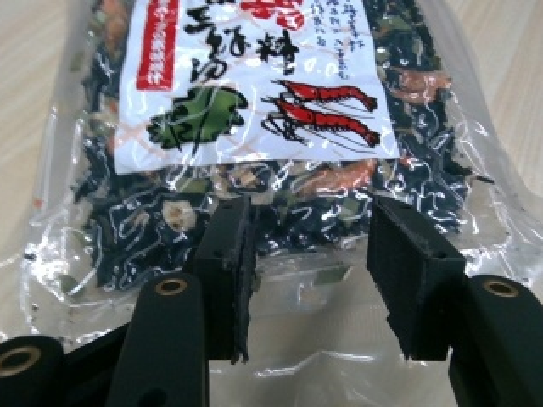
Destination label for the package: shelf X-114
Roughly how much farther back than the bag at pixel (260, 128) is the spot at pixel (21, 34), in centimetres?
4.4

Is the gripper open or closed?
It is open.

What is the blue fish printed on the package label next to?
The label has no blue fish; it shows red shrimp next to a green leafy shape.

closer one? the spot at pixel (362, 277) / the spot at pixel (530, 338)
spot at pixel (530, 338)

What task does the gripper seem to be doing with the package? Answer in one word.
Grasping

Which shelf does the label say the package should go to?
The package should go to shelf X-114.

